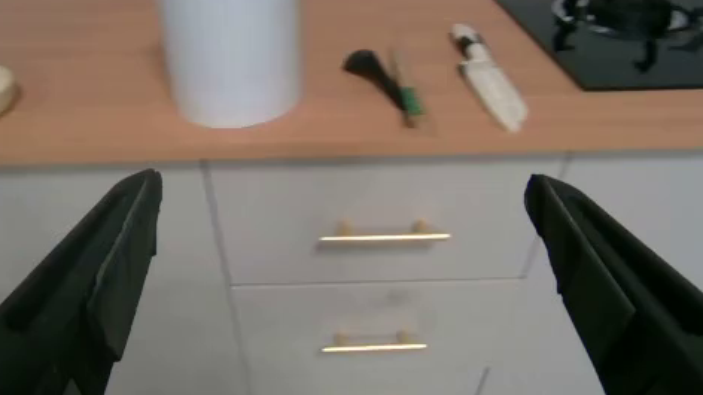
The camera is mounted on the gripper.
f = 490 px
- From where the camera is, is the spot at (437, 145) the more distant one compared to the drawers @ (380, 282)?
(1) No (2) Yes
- 1
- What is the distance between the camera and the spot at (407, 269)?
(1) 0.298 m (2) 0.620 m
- 2
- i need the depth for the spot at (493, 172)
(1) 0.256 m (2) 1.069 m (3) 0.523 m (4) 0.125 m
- 3
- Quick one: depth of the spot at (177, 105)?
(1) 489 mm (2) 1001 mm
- 1
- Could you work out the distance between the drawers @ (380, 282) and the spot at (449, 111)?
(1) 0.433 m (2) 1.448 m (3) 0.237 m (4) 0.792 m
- 3
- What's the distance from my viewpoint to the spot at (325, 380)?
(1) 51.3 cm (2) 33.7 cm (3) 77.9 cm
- 3
